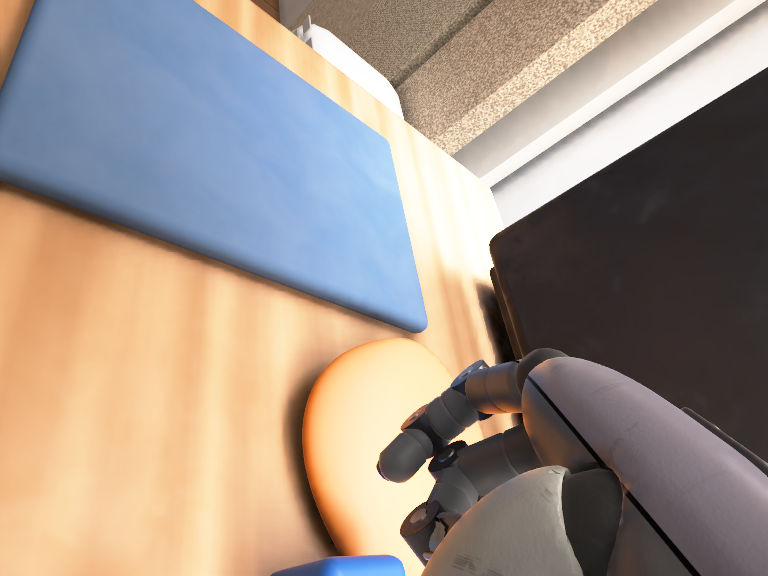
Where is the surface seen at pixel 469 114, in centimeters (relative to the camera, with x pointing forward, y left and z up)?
(93.4, -15.5, 31.5)

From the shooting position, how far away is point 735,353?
1.071 ft

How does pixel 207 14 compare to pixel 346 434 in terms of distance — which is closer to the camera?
pixel 346 434

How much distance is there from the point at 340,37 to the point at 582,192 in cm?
112.8

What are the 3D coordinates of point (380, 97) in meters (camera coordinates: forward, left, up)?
(0.983, 0.007, 0.364)

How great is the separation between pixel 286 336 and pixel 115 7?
225 millimetres

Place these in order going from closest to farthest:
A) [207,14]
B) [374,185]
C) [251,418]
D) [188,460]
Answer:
[188,460] → [251,418] → [207,14] → [374,185]

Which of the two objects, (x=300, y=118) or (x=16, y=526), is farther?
(x=300, y=118)

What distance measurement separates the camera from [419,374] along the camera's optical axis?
32.7 centimetres

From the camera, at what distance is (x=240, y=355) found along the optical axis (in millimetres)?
282

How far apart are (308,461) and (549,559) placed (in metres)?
0.212

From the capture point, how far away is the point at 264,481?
0.257m

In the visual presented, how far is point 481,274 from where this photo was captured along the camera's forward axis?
57.9cm

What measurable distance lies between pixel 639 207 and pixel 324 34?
0.739 metres

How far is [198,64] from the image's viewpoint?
13.63 inches

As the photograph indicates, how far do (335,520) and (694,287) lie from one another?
282 millimetres

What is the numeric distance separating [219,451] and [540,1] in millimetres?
929

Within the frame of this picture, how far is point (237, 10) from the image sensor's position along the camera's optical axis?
455mm

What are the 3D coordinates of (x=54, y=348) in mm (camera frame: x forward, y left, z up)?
(214, 137, -25)

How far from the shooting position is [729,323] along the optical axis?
334 millimetres

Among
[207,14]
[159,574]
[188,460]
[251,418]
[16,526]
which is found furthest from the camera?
[207,14]

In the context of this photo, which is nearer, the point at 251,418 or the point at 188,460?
the point at 188,460

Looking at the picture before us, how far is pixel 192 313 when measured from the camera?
27.2cm
